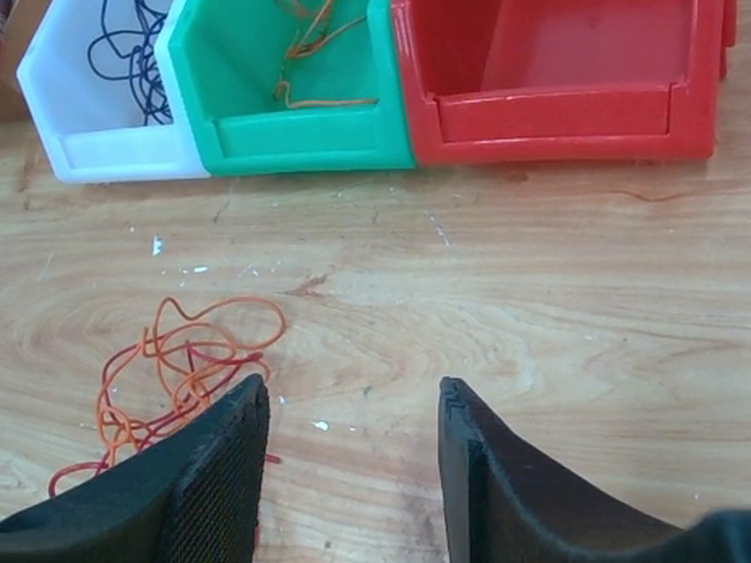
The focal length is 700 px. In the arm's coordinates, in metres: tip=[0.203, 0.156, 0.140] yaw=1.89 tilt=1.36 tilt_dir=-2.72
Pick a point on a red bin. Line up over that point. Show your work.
Red bin: at (568, 18)
Where the gripper would land: (522, 510)
Gap right in the picture ≈ 0.045 m
Gap up in the picture ≈ 0.227 m
Picture right, in the arm's axes = (cos(yaw), sin(yaw)) = (cos(1.89), sin(1.89)) = (-0.314, 0.949)
Picture up, in the arm's axes = (-sin(yaw), cos(yaw)) = (-0.949, -0.314)
Move = gap right × picture right + gap up × picture up = 0.045 × (-0.314, 0.949) + 0.227 × (-0.949, -0.314) = (-0.230, -0.029) m
New position = tip + move = (0.203, 0.156) + (-0.230, -0.029) = (-0.027, 0.127) m
Distance to move = √((-0.230)² + (-0.029)²) = 0.232 m
Lined up already (within 0.02 m)? 0.232 ≥ 0.02, so no
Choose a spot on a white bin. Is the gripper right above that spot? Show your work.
White bin: at (104, 148)
Where the gripper would land: (522, 510)
Gap right in the picture ≈ -0.212 m
Gap up in the picture ≈ 0.209 m
Picture right, in the arm's axes = (cos(yaw), sin(yaw)) = (cos(1.89), sin(1.89)) = (-0.314, 0.949)
Picture up, in the arm's axes = (-sin(yaw), cos(yaw)) = (-0.949, -0.314)
Move = gap right × picture right + gap up × picture up = -0.212 × (-0.314, 0.949) + 0.209 × (-0.949, -0.314) = (-0.132, -0.267) m
New position = tip + move = (0.203, 0.156) + (-0.132, -0.267) = (0.071, -0.111) m
Distance to move = √((-0.132)² + (-0.267)²) = 0.298 m
Lined up (within 0.02 m)? 0.298 ≥ 0.02, so no
